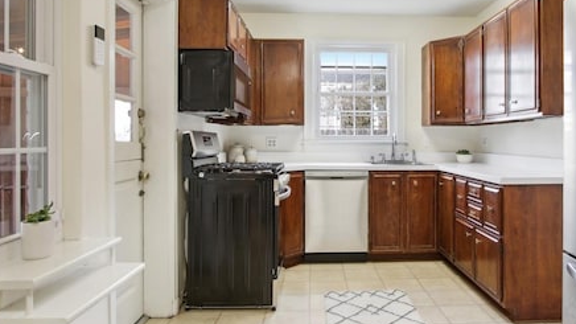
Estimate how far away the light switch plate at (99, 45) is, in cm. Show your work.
Endpoints: (99, 25), (97, 66)
Real size ≈ 17.8 cm
Apparent size = √((99 − 97)² + (66 − 25)²) = 41 px
Focal length ≈ 400 px
Depth = focal length × real size ÷ apparent size = 400 × 17.8 ÷ 41 = 173.7 cm
